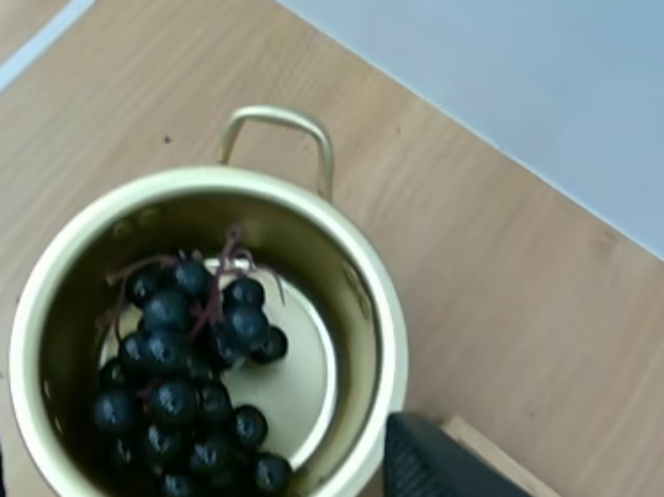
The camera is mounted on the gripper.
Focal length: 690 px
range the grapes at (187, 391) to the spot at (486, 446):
0.146 meters
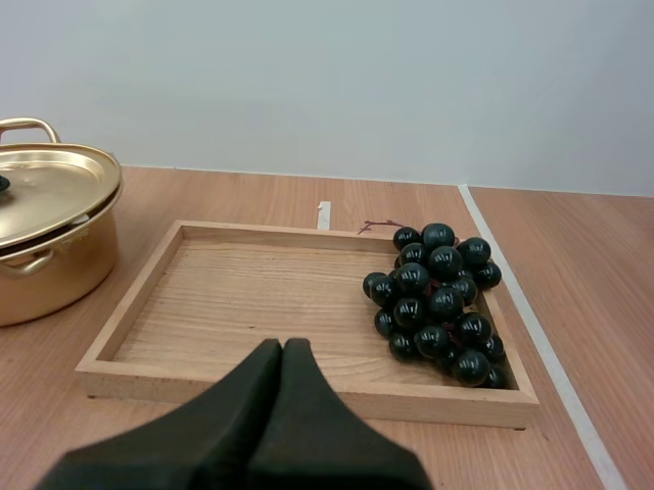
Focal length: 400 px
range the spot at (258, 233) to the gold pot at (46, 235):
0.153 meters
